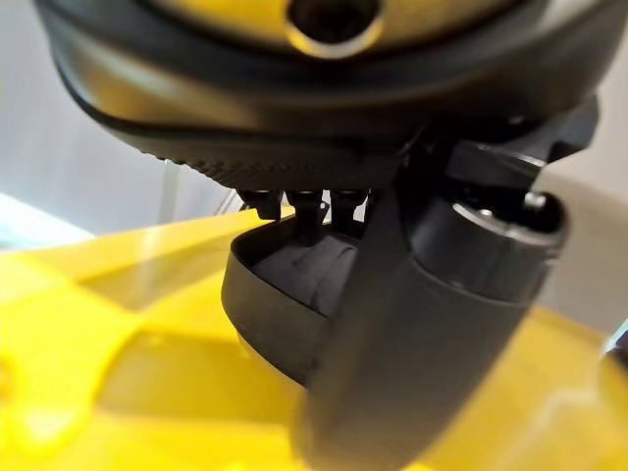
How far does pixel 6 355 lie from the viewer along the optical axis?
116 mm

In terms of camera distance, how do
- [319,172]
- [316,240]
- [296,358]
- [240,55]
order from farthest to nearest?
[316,240] > [296,358] > [319,172] > [240,55]

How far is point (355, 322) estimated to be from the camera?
7.0cm

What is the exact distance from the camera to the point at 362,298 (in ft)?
0.222

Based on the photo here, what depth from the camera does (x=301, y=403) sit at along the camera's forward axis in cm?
9.9

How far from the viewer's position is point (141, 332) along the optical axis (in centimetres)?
14.5

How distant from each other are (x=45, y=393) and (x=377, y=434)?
0.121m

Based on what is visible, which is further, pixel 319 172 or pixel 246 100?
pixel 319 172

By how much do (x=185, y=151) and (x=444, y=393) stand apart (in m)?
0.077

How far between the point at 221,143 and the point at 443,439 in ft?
0.570

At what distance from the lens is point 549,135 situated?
0.050 m

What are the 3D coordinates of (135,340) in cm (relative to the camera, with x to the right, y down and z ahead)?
(-9.0, 4.4, 14.0)

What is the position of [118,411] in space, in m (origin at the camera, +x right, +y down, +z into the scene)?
(-0.078, 0.061, 0.111)

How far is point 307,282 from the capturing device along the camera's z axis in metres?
0.148

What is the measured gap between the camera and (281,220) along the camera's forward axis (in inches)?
6.87

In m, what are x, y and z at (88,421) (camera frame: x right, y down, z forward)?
(-0.085, 0.062, 0.105)

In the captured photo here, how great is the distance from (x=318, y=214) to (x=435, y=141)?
10.8 centimetres

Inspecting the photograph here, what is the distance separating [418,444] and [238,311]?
0.079 metres

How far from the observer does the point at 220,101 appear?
0.047 meters

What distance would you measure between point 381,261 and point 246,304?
0.075 metres

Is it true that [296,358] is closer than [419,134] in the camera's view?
No

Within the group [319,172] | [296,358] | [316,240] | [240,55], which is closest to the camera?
[240,55]

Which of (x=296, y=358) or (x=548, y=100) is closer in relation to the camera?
(x=548, y=100)
